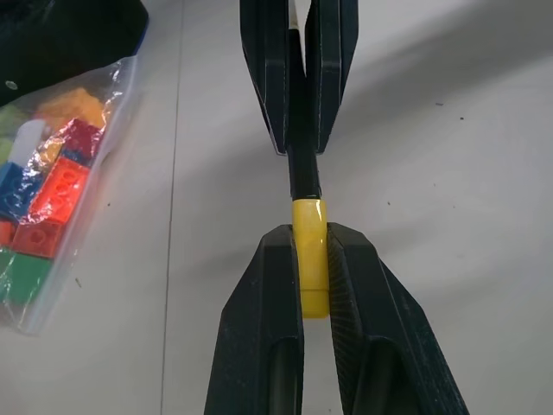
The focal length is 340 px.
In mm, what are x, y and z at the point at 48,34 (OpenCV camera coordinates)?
(-251, -192, 371)

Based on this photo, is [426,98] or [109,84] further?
[109,84]

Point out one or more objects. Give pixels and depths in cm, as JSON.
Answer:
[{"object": "cap", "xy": [309, 251], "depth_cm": 9.2}]

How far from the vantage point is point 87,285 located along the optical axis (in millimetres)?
283

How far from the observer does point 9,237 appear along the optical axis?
28.5 cm

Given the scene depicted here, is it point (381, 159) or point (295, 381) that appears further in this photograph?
point (381, 159)

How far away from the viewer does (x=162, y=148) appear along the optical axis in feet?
1.075

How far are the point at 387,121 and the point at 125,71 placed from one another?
326 mm

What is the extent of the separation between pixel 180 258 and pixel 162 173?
96 mm

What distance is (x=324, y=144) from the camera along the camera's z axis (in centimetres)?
11.1

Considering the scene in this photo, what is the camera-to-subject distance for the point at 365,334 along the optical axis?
6.1 centimetres

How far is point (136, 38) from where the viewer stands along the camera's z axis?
0.457 metres

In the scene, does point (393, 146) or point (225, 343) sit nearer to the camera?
point (225, 343)

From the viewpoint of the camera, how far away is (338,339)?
0.252 ft

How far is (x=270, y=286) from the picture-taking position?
0.070 meters

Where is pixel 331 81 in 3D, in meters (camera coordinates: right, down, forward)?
(0.017, -0.039, 0.104)

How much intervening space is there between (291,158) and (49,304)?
0.947ft

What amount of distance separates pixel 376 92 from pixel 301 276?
0.645 ft
